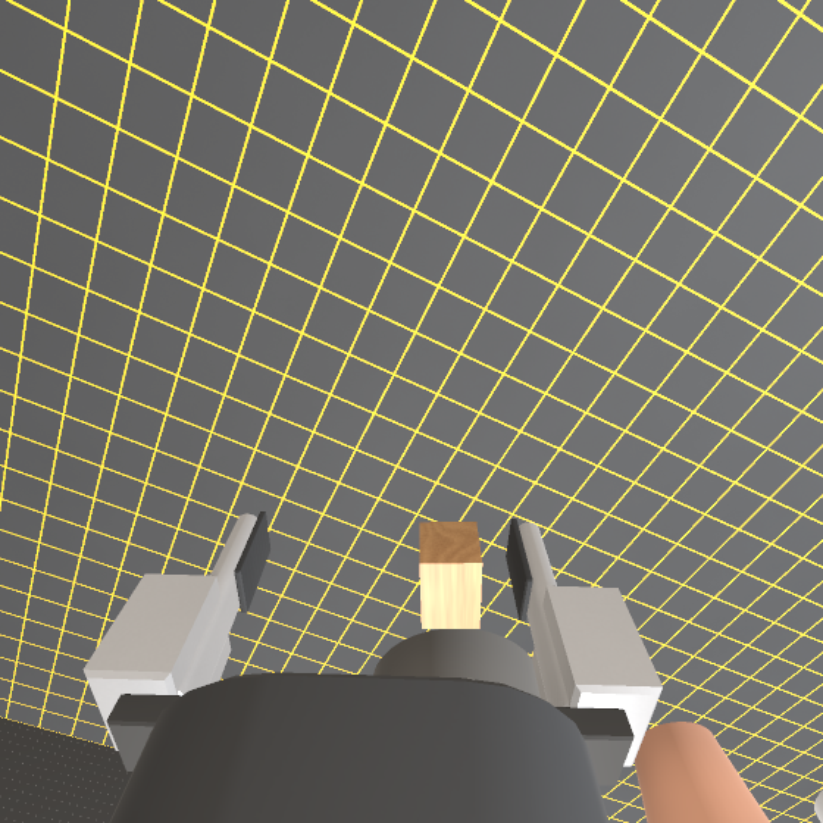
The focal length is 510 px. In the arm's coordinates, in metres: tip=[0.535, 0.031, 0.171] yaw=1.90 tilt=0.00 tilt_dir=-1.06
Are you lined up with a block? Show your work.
Block: pixel (450, 575)
Where the gripper would land: (399, 402)
Error right in the picture ≈ 0.025 m
Error up in the picture ≈ -0.074 m
Picture right, in the arm's axes = (cos(yaw), sin(yaw)) = (cos(1.90), sin(1.90)) = (-0.323, 0.946)
Picture up, in the arm's axes = (-sin(yaw), cos(yaw)) = (-0.946, -0.323)
Move = error right × picture right + error up × picture up = 0.025 × (-0.323, 0.946) + (-0.074) × (-0.946, -0.323) = (0.062, 0.048) m
Target = tip + move = (0.535, 0.031) + (0.062, 0.048) = (0.597, 0.079) m
Length of the move = √(0.062² + 0.048²) = 0.078 m
Lined up (within 0.02 m)? 0.078 ≥ 0.02, so no
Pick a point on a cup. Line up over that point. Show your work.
Cup: pixel (691, 778)
Where the gripper would land: (399, 402)
Error right in the picture ≈ 0.175 m
Error up in the picture ≈ -0.221 m
Picture right, in the arm's axes = (cos(yaw), sin(yaw)) = (cos(1.90), sin(1.90)) = (-0.323, 0.946)
Picture up, in the arm's axes = (-sin(yaw), cos(yaw)) = (-0.946, -0.323)
Move = error right × picture right + error up × picture up = 0.175 × (-0.323, 0.946) + (-0.221) × (-0.946, -0.323) = (0.153, 0.237) m
Target = tip + move = (0.535, 0.031) + (0.153, 0.237) = (0.688, 0.268) m
Length of the move = √(0.153² + 0.237²) = 0.282 m
Lined up to begin with (within 0.02 m)? 0.282 ≥ 0.02, so no
